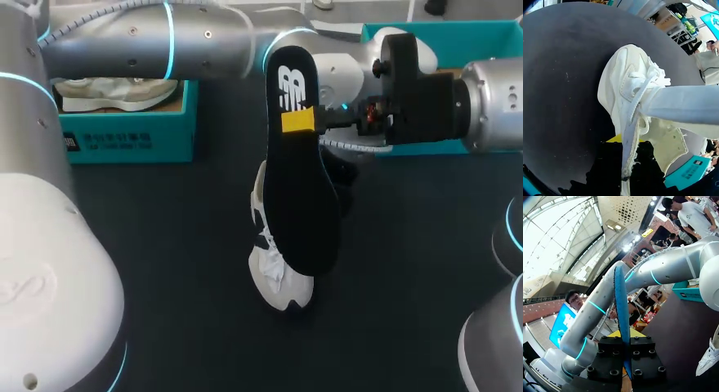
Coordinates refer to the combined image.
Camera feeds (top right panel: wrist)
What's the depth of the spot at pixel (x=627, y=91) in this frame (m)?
The spot at pixel (x=627, y=91) sits about 0.095 meters away.
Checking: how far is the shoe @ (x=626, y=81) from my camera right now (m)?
It's about 0.102 meters away.
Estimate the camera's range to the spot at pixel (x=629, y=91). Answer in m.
Close to 0.093 meters.
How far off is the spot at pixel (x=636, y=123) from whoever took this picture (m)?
The depth is 0.074 meters.
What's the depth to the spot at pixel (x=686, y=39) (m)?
Its depth is about 1.138 meters.
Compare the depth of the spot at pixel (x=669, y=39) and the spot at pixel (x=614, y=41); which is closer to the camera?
It's the spot at pixel (x=614, y=41).
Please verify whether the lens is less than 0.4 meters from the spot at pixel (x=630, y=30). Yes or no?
Yes
